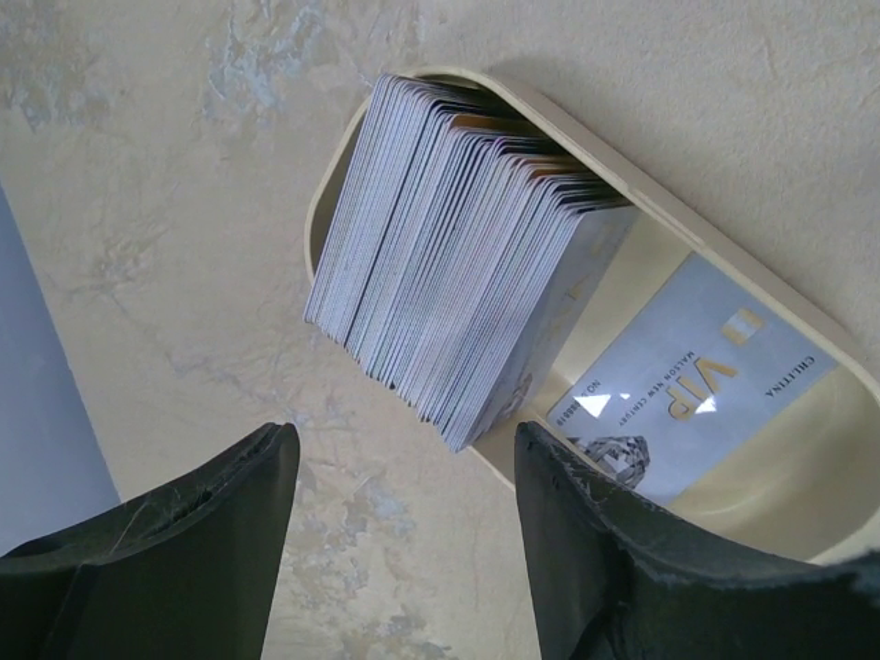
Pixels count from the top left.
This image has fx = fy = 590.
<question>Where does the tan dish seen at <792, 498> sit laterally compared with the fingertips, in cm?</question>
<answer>About 12.9 cm right.</answer>
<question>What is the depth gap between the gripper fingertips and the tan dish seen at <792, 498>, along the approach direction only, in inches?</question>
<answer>Close to 0.5 in.</answer>
